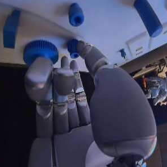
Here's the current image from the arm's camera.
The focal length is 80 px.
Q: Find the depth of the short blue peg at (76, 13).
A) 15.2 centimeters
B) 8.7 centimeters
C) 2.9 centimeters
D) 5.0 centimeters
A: D)
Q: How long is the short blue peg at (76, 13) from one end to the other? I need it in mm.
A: 18 millimeters.
